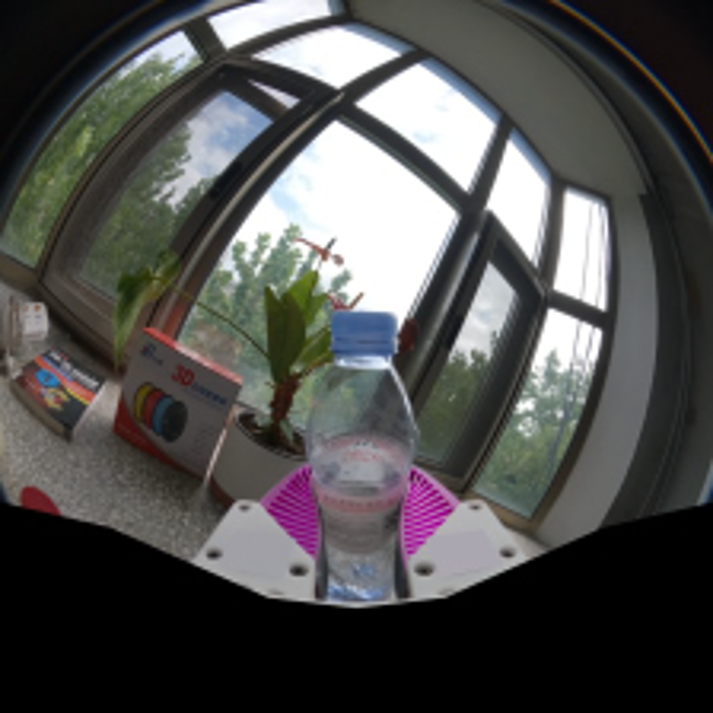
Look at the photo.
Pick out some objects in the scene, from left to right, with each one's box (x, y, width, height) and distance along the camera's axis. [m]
- green potted plant: [115, 239, 245, 261]; 0.387 m
- white 3D filament box: [115, 328, 127, 149]; 0.392 m
- red round object: [143, 388, 23, 42]; 0.376 m
- white plant pot: [210, 420, 96, 86]; 0.387 m

